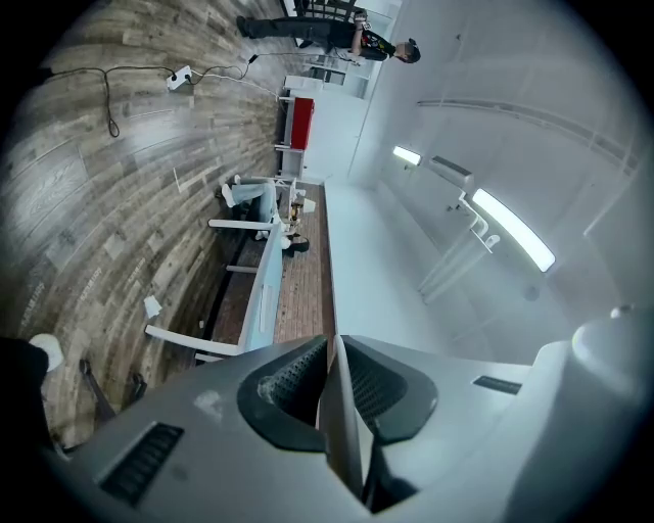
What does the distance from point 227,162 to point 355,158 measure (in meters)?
3.436

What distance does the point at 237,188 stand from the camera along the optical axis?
1331 millimetres

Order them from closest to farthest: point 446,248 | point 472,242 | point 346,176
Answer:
point 472,242, point 446,248, point 346,176

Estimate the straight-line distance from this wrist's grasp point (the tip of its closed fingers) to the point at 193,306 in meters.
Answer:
1.627

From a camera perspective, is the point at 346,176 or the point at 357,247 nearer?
the point at 357,247

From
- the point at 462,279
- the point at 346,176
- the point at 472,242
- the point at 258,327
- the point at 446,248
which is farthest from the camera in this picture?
the point at 346,176

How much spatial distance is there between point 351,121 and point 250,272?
13.424 feet

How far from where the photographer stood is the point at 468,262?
1397 millimetres

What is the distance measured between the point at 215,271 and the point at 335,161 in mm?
3908

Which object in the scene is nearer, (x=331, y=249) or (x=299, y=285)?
(x=299, y=285)

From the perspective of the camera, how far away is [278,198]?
75.67 inches

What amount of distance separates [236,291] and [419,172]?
3.732m

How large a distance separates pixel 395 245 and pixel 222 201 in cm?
277.0

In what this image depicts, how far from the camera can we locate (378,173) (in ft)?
13.234

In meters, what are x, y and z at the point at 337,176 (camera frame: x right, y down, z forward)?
(0.224, -2.393, 4.083)

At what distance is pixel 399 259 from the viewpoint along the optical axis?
247.2 centimetres

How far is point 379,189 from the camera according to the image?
415.9 centimetres

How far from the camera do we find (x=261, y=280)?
3.166 ft

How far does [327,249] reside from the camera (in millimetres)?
2474

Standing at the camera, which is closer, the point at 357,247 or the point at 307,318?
the point at 307,318

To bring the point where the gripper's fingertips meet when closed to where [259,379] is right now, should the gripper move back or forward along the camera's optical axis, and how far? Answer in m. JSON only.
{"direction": "back", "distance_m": 0.056}

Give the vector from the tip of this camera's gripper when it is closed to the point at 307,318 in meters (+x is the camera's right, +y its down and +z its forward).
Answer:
(-0.263, 0.602, 1.541)

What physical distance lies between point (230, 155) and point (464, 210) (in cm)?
291.8

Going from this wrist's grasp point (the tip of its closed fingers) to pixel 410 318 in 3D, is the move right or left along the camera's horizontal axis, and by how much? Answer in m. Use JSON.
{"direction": "right", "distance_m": 1.011}

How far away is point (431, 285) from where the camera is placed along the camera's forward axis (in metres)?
1.904

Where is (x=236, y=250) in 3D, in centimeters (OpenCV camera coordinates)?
(-132.4, -12.8, 199.3)

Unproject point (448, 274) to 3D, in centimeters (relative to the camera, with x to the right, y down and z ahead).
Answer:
(150.9, 18.6, 168.5)
